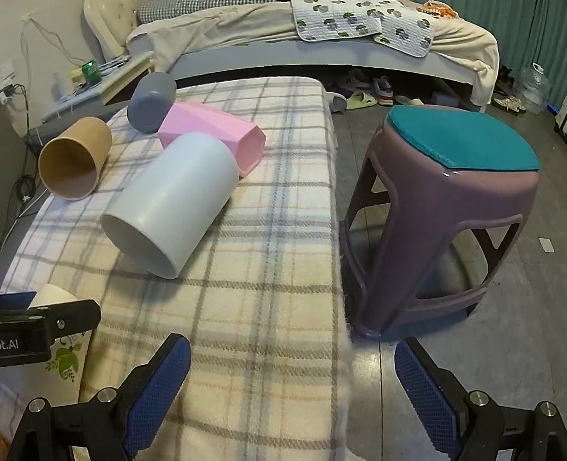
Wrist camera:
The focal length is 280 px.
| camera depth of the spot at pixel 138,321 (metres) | 0.178 |
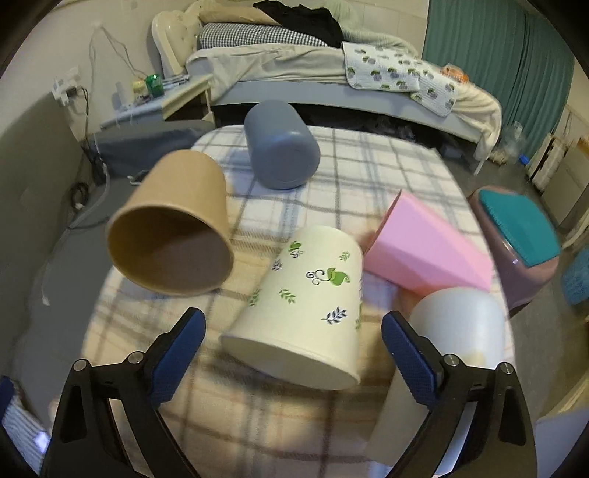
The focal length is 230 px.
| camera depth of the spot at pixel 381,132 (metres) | 1.282 |
